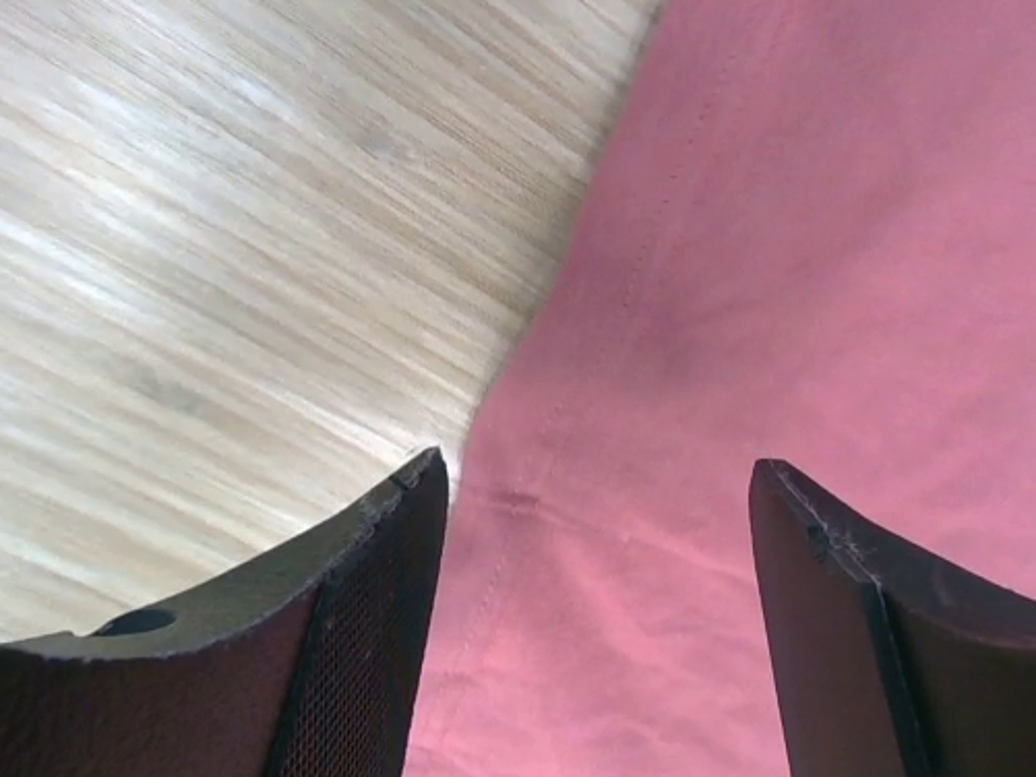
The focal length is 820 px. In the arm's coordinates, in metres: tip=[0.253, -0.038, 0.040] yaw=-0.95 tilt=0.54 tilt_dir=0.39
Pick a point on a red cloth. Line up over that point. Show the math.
Red cloth: at (931, 234)
Spot straight below the gripper: (584, 403)
Error right in the image ≈ 0.077 m
Error up in the image ≈ 0.037 m
Image right, in the arm's axes = (cos(yaw), sin(yaw)) = (cos(-0.95), sin(-0.95)) = (0.582, -0.813)
Image up, in the arm's axes = (-sin(yaw), cos(yaw)) = (0.813, 0.582)
Move = error right · image right + error up · image up = 0.077 · (0.582, -0.813) + 0.037 · (0.813, 0.582) = (0.075, -0.041) m
Target = tip + move = (0.253, -0.038) + (0.075, -0.041) = (0.328, -0.079) m
Length of the move = √(0.075² + (-0.041)²) = 0.085 m
Lined up to begin with (within 0.02 m)? 0.085 ≥ 0.02, so no
